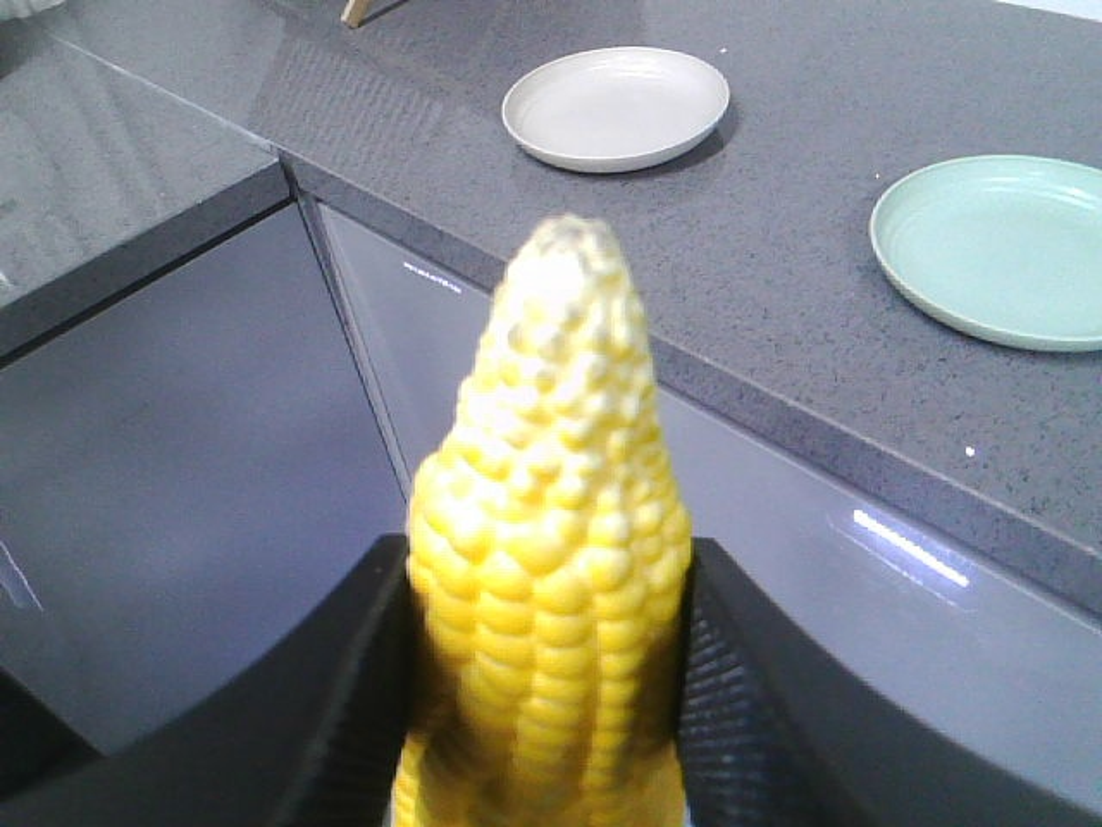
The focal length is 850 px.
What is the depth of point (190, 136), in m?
0.849
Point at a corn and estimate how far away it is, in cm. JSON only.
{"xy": [548, 521], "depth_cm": 9.8}
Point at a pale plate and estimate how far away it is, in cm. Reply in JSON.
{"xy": [625, 107], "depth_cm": 78.7}
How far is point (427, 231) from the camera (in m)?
0.709
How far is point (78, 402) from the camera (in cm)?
76.8
